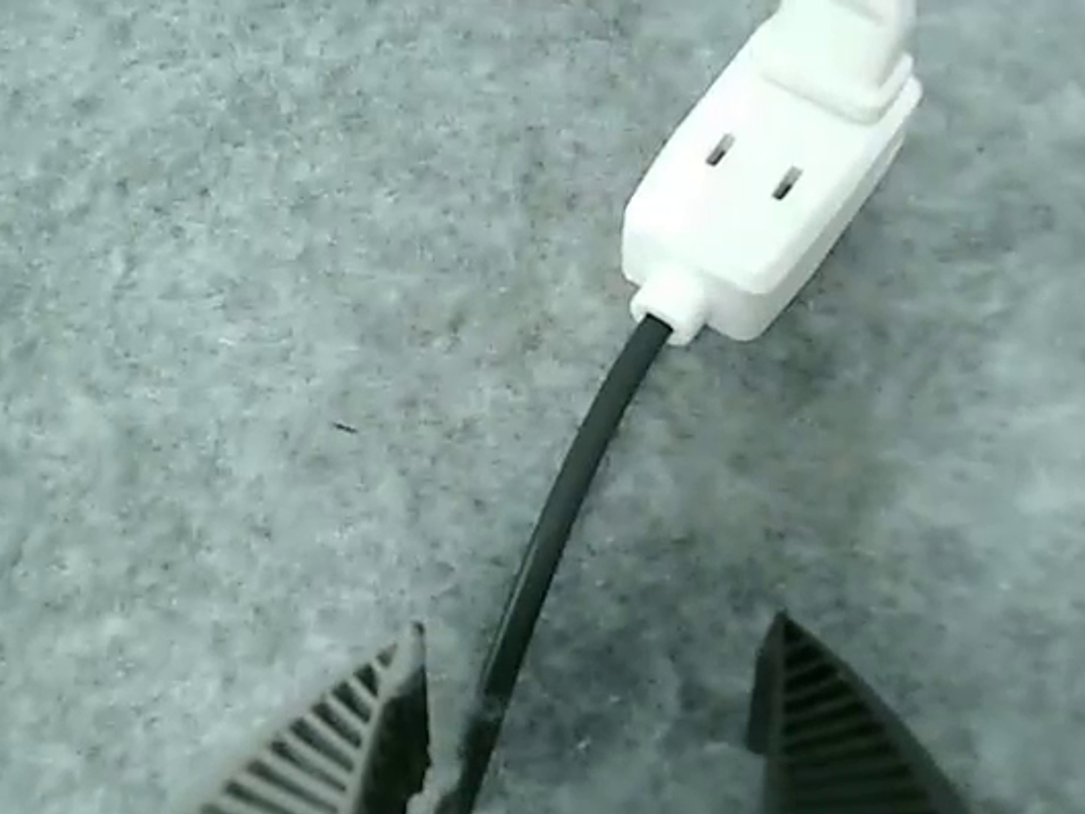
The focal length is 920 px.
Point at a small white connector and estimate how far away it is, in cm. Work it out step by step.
Position in the image: (759, 183)
Edge pixels: (697, 103), (853, 217)
Apparent size = √((853 − 697)² + (217 − 103)²) = 193 px
True size ≈ 3.0 cm
Distance from the camera = focal length × true size / apparent size = 920 × 3.0 / 193 = 14.3 cm
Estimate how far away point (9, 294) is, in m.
0.182
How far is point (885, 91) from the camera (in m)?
0.139
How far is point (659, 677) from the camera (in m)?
0.146
